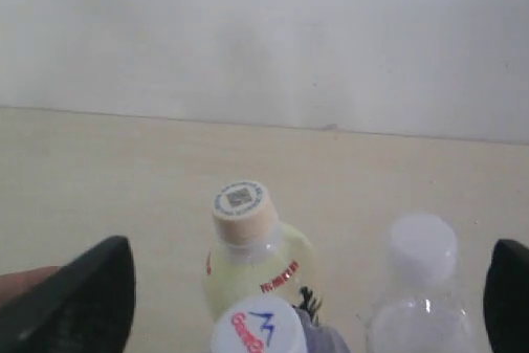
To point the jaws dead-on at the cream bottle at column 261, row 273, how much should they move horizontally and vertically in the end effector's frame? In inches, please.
Go 1.0 inches left and 3.3 inches down.
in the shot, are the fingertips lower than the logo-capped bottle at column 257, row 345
No.
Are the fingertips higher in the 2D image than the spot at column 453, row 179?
No.
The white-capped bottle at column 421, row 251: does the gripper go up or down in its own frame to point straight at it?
It's down.
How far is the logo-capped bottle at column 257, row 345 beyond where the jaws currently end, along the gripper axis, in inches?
About 1.4 inches.
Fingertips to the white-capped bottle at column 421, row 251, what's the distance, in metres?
Estimated at 0.122 metres.
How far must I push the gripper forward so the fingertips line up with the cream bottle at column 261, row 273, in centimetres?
Approx. 11.8 centimetres.
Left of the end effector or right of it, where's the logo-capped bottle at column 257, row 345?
It's left for the logo-capped bottle at column 257, row 345.
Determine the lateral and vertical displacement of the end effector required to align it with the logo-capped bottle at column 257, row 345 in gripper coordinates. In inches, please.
Move 0.7 inches left and 2.1 inches down.
